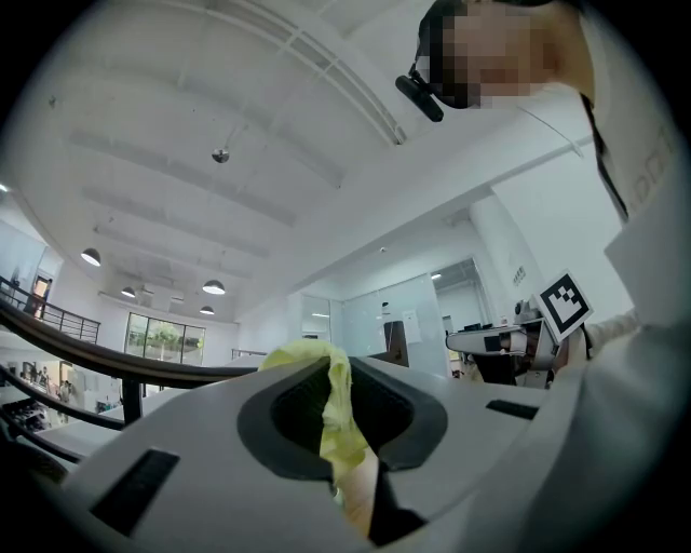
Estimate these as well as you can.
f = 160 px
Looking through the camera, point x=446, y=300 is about 5.12 m away.
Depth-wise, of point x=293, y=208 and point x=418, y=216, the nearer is point x=418, y=216.
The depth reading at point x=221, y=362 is 4.81 m.
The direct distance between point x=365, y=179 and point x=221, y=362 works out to 7.20 m.
